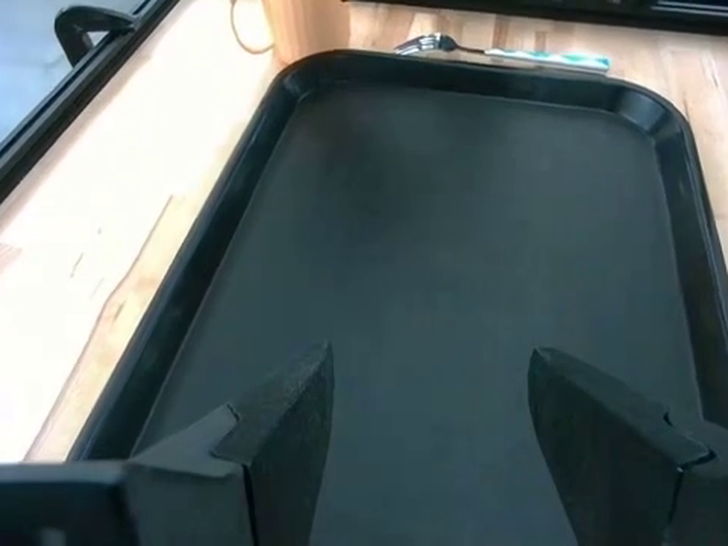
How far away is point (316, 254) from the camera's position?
13.77 inches

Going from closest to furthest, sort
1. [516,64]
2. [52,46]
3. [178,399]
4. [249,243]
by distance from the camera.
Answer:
[178,399]
[249,243]
[516,64]
[52,46]

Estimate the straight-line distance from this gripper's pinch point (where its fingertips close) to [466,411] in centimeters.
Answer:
18.6

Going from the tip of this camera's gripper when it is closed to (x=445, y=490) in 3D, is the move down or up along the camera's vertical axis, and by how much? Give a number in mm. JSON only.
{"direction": "down", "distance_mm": 95}

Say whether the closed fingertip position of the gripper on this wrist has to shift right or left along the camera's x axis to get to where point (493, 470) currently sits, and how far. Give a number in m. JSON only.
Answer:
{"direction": "right", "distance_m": 0.055}

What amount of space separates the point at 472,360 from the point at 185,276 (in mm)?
191

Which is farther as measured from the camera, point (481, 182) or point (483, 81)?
point (483, 81)

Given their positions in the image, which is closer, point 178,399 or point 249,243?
point 178,399

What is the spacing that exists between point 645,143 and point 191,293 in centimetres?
37.8

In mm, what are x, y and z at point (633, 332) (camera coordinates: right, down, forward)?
(171, 38, 303)

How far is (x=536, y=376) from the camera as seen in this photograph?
100 millimetres

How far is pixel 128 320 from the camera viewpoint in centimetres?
32.8

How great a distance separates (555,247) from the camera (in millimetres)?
343

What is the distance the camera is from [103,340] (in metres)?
0.32

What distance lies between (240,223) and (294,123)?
0.12m

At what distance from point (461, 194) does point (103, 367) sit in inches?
10.74

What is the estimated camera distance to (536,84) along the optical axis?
43.2 centimetres

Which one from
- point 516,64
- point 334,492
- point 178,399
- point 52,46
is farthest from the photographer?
point 52,46

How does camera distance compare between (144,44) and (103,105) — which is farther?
(144,44)

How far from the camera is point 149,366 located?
29.3 cm

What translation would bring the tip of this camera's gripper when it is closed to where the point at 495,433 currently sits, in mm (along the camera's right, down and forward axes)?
(59, 70, 163)

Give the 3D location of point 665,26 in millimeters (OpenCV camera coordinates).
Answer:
(320, -262, 505)

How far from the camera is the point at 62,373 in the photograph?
30.8 centimetres

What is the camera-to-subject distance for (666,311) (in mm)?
310

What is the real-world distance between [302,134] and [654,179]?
0.952 feet

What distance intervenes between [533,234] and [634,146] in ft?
0.46

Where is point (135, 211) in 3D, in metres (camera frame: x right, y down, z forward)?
(-0.174, -0.047, 0.383)
